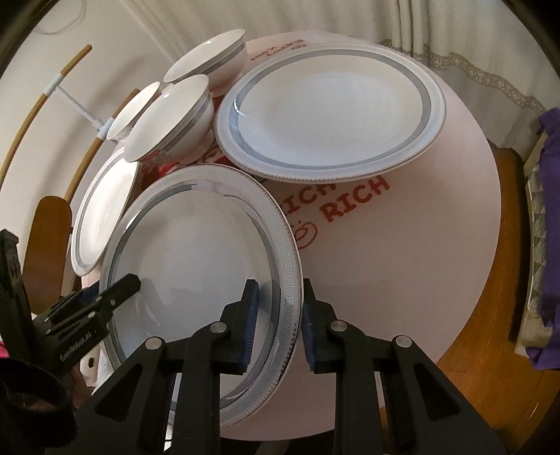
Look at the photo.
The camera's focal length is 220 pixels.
Judge whether point [427, 265] lies more than 5 cm away from the camera.
A) Yes
B) No
=> A) Yes
Report the depth value at the round pink table @ [438, 245].
A) 5.1 cm
B) 10.2 cm
C) 40.7 cm
D) 20.3 cm
=> B) 10.2 cm
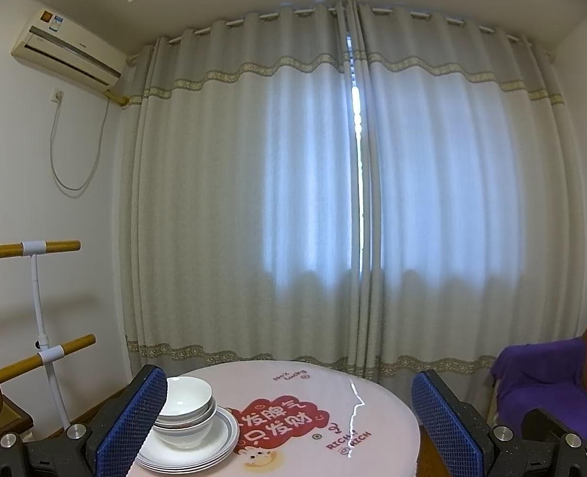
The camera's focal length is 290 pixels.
Judge whether point [176, 144] lies more than 86 cm away from the camera.
A) Yes
B) No
=> A) Yes
Report the depth value at the bowls @ [186, 404].
A) 90.7 cm
B) 42.5 cm
=> B) 42.5 cm
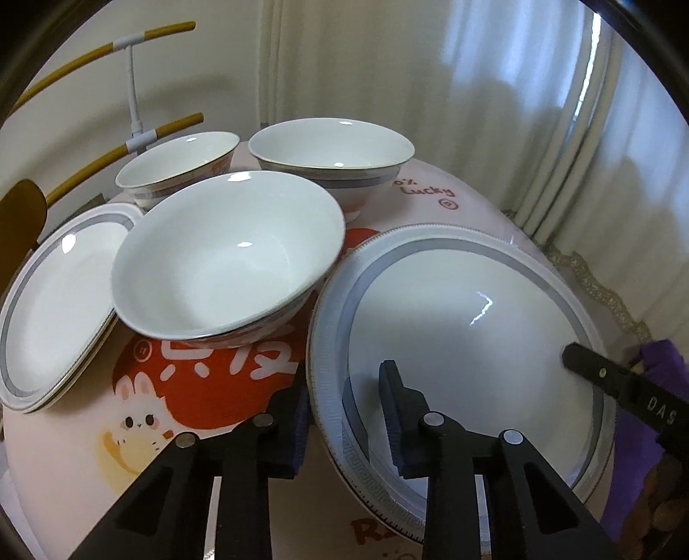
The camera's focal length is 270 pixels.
Judge whether point [451, 371] lies more than 6 cm away from the camera.
A) No
B) Yes
=> B) Yes
Report the depth value at point [353, 421].
A) 9.6 cm
B) 2.2 cm
C) 3.6 cm
D) 5.9 cm
=> A) 9.6 cm
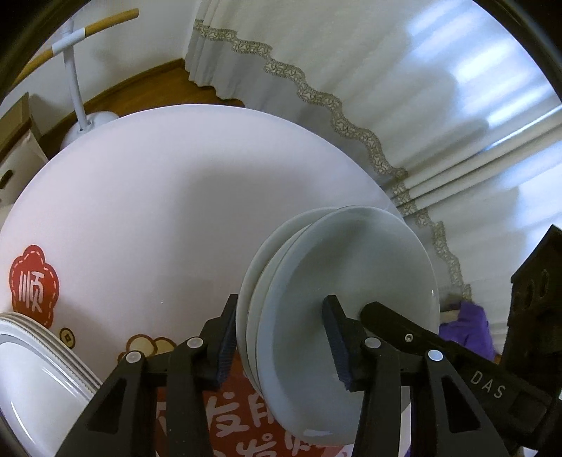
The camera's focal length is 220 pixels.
Judge whether point [294, 243] lies more than 15 cm away from the camera.
A) Yes
B) No
=> B) No
Report the depth value at the round white table @ [141, 211].
A) 17.1 cm
B) 26.1 cm
C) 11.2 cm
=> A) 17.1 cm
